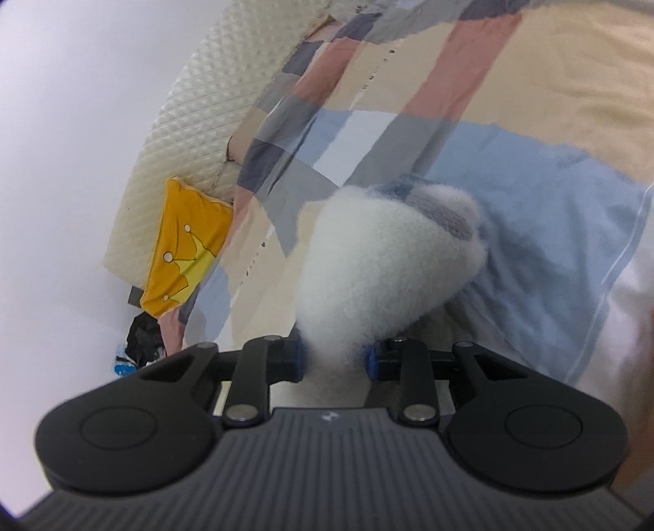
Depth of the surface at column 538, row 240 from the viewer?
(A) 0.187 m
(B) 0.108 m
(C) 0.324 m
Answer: (A)
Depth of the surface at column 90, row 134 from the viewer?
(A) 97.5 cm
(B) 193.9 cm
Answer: (A)
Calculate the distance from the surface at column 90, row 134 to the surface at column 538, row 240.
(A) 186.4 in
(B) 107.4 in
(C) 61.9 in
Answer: (C)
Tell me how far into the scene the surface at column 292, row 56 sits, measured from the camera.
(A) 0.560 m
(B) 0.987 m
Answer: (B)
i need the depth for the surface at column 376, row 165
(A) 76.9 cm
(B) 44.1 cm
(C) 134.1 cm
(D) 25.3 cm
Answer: (B)
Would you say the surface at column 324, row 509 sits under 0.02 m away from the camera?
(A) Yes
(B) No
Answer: (B)
